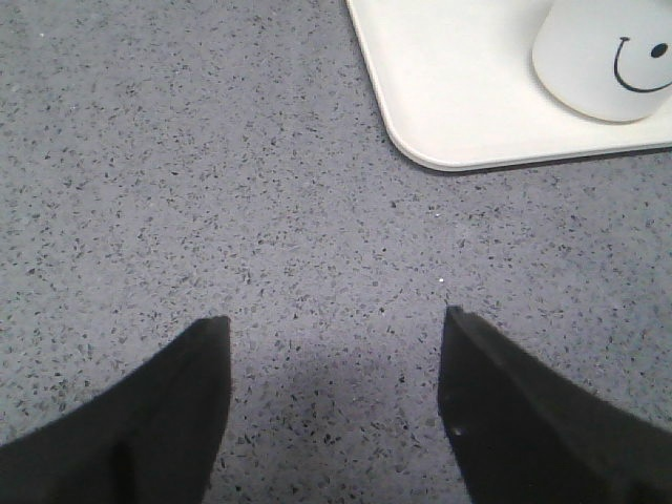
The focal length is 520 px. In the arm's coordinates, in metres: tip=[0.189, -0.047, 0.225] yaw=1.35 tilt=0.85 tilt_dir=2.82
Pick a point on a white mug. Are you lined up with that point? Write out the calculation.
White mug: pixel (601, 51)
Going straight down, the gripper lands at: (293, 436)
Error right in the picture ≈ 0.153 m
Error up in the picture ≈ 0.196 m
Picture right, in the arm's axes = (cos(yaw), sin(yaw)) = (cos(1.35), sin(1.35)) = (0.219, 0.976)
Picture up, in the arm's axes = (-sin(yaw), cos(yaw)) = (-0.976, 0.219)
Move = error right * picture right + error up * picture up = 0.153 * (0.219, 0.976) + 0.196 * (-0.976, 0.219) = (-0.158, 0.192) m
Goal = tip + move = (0.189, -0.047) + (-0.158, 0.192) = (0.031, 0.145) m
Distance to move = sqrt((-0.158)^2 + 0.192^2) = 0.249 m
Lined up (within 0.02 m)? 0.249 >= 0.02, so no
